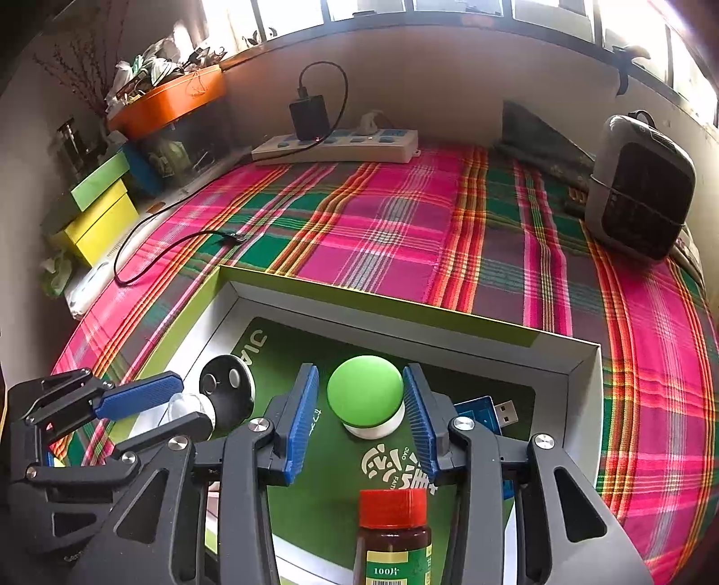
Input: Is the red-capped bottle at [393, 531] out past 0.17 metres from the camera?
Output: No.
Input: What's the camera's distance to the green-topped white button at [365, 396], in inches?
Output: About 4.4 inches.
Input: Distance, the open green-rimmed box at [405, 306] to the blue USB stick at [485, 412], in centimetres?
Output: About 6.6 centimetres.
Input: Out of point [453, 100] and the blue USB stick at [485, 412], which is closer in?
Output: The blue USB stick at [485, 412].
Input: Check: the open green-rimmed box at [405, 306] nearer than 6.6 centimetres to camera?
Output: No.
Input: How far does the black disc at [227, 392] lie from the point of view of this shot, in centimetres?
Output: About 13.2 centimetres.
